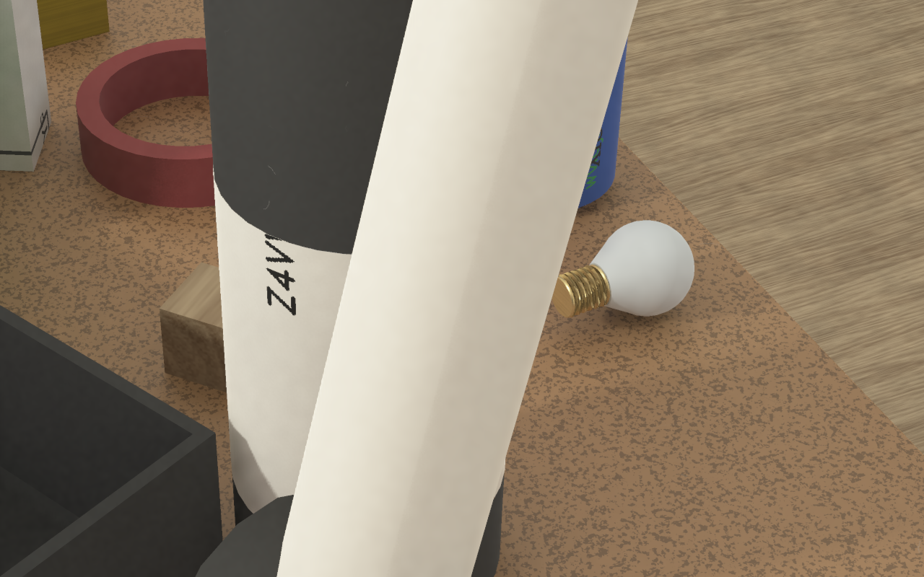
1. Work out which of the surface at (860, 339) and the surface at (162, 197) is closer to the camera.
the surface at (162, 197)
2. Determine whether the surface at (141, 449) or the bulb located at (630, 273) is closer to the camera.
the surface at (141, 449)
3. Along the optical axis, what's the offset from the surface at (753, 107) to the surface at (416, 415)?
-182.6 cm
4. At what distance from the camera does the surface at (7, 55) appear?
78.3 cm
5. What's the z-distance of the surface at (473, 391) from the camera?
42.1 cm
